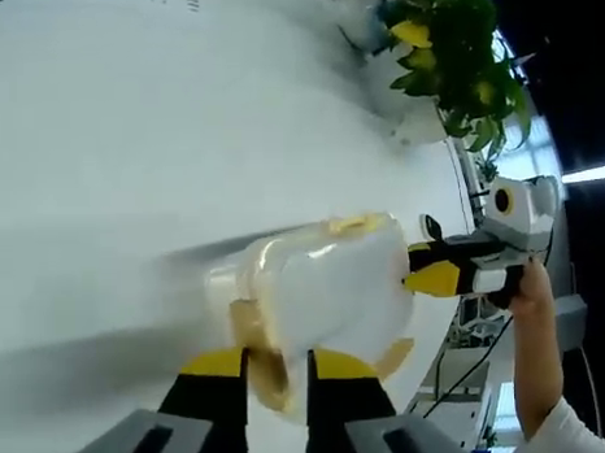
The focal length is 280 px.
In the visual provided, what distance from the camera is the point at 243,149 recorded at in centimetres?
22.1

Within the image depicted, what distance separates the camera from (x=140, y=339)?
13.2cm

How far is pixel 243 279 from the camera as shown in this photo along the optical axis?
11.5 cm

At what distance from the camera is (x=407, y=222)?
46.7 centimetres

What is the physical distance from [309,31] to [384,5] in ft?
0.663

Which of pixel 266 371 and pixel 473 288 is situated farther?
pixel 473 288

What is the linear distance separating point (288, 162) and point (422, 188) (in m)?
0.445

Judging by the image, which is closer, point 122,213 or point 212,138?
point 122,213

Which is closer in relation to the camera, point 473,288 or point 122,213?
point 122,213

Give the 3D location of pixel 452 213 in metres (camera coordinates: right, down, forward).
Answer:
(0.518, -0.042, 0.843)

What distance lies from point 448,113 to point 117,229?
508 mm

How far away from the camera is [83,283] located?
0.114 m

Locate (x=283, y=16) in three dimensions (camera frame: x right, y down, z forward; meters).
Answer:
(-0.021, -0.321, 0.328)

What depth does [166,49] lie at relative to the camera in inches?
6.96

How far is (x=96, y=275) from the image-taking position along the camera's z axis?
0.121 m

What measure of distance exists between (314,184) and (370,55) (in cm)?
40.6

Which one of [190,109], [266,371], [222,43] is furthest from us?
[222,43]

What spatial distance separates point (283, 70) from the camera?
290 millimetres

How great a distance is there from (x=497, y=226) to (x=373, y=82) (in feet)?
1.163

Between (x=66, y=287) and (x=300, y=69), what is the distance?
1.133 ft

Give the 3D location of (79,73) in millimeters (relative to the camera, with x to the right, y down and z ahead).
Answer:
(-152, -107, 120)

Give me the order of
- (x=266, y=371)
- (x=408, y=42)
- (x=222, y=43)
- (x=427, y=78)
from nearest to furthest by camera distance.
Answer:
(x=266, y=371), (x=222, y=43), (x=408, y=42), (x=427, y=78)

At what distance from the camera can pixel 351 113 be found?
15.51 inches
